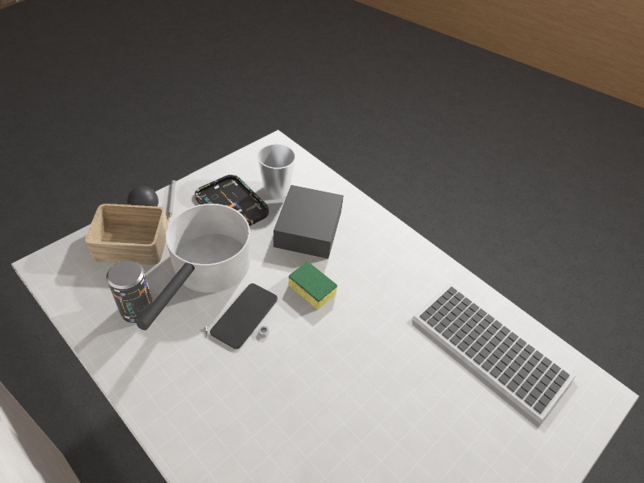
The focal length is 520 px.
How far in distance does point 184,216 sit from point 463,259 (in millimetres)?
1549

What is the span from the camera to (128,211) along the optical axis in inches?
45.75

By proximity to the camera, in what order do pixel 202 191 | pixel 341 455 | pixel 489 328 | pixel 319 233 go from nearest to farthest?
pixel 341 455
pixel 489 328
pixel 319 233
pixel 202 191

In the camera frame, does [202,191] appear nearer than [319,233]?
No

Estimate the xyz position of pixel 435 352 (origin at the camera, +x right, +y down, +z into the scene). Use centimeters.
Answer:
(22.5, 22.1, 103.4)

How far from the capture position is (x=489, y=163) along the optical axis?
2.813m

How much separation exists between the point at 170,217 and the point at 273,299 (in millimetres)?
333

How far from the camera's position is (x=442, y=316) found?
1.072 m

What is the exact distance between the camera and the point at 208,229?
1.179 meters

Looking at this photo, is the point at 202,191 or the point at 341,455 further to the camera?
the point at 202,191

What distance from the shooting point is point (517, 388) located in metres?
0.981

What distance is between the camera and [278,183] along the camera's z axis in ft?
4.072

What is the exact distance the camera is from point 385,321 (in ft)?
3.524

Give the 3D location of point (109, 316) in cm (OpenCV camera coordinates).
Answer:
(-42.2, 14.9, 103.6)

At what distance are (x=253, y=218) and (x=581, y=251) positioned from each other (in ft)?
6.010

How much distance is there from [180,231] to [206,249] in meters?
0.070

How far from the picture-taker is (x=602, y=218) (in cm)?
259.2

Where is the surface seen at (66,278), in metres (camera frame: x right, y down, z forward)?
(-0.532, 0.078, 1.088)

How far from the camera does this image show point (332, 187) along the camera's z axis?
133.0 centimetres

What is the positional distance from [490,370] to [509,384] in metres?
0.040

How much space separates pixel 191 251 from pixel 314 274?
0.281m

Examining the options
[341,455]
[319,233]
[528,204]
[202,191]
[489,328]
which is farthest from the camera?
[528,204]

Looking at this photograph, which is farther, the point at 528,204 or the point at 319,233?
the point at 528,204
